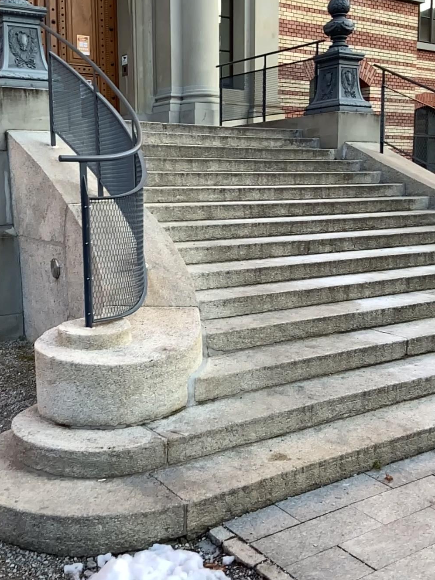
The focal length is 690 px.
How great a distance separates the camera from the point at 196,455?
3.39 m

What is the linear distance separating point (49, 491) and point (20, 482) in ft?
0.59

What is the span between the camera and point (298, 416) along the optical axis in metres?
3.81

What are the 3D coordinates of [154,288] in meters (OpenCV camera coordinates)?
(-0.40, -0.01, 4.37)

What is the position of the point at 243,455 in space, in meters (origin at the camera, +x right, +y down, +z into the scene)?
(0.12, 0.81, 3.43)

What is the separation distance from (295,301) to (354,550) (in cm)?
224

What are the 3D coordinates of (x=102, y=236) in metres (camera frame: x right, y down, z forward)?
(-0.63, -0.29, 3.74)

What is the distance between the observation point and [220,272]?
4970mm

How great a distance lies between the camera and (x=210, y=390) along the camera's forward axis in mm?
3839

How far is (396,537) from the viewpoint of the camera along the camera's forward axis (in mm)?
2995

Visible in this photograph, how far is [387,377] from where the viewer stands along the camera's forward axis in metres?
4.32

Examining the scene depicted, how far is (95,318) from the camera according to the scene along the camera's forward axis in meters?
3.90

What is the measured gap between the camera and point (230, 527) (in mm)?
3090

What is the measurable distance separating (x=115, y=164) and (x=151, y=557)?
204cm

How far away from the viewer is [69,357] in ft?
11.1
